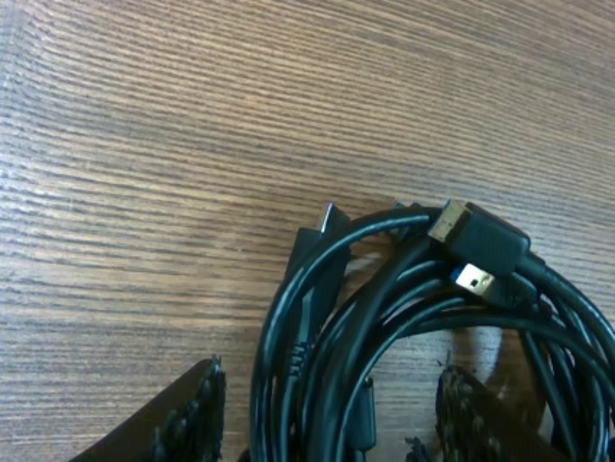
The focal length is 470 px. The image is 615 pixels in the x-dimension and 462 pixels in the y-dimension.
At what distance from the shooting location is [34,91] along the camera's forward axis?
0.128m

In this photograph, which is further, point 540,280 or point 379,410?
point 379,410

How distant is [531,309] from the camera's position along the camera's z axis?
145 millimetres

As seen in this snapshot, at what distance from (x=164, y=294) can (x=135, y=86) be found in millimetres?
60

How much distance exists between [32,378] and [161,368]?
0.105 ft

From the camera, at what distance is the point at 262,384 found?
0.129 meters

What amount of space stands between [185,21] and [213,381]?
10.5cm

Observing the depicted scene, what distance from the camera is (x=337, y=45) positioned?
154 millimetres

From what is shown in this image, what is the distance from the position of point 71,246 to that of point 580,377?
16.5 centimetres

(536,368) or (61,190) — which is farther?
(536,368)

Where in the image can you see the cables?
(562, 315)

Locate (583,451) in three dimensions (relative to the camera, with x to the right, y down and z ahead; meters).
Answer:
(0.094, 0.075, 0.154)

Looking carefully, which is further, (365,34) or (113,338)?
(365,34)

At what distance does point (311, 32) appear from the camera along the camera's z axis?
0.151m

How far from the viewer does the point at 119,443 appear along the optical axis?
6.4 cm

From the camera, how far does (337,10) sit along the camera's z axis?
15.4 centimetres

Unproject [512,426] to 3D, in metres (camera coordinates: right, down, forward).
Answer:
(0.030, 0.029, 0.067)

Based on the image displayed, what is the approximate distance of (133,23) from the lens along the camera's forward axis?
5.33 inches
